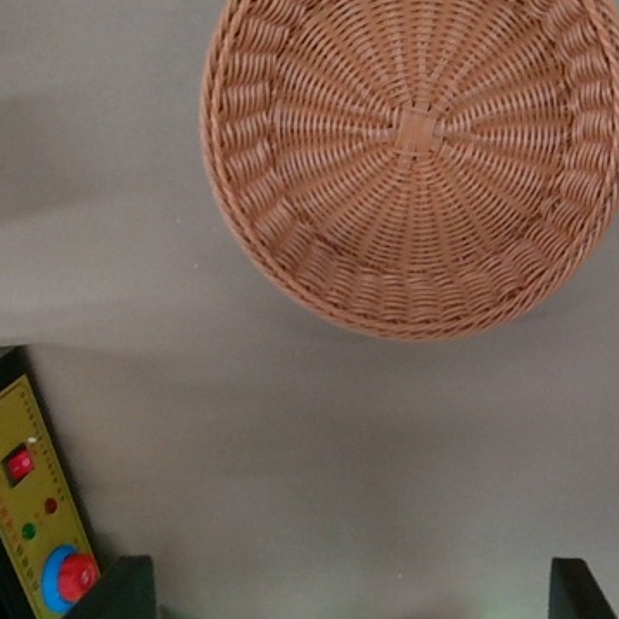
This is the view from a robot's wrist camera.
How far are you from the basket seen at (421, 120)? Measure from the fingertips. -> 15.4 inches
